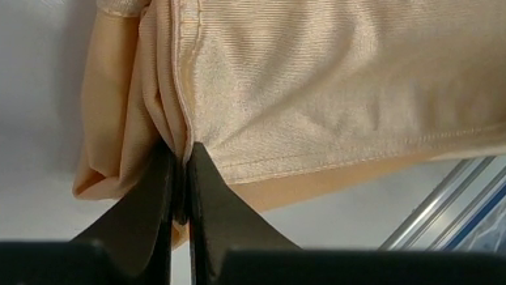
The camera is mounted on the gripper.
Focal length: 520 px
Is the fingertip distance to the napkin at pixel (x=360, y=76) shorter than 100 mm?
Yes
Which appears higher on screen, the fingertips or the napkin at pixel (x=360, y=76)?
The napkin at pixel (x=360, y=76)
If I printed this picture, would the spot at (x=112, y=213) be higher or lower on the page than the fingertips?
Lower
